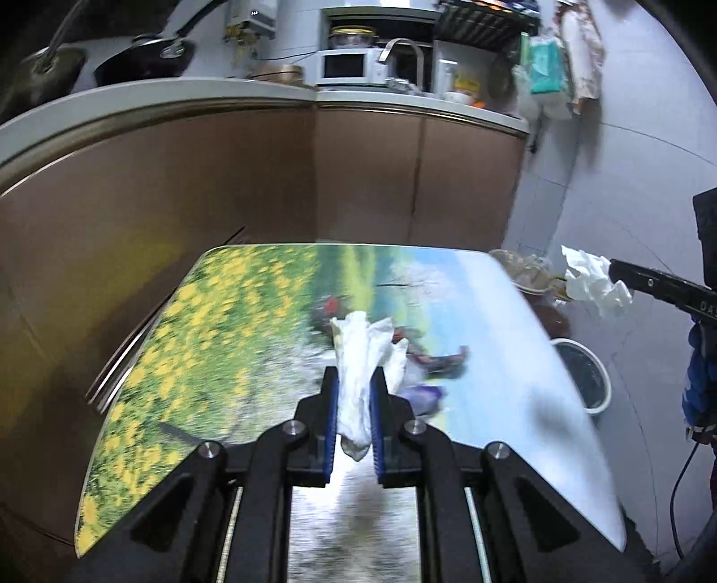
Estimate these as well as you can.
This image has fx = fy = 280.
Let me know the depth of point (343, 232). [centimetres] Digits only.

129.6

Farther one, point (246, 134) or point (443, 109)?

point (443, 109)

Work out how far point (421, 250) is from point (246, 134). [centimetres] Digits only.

50.8

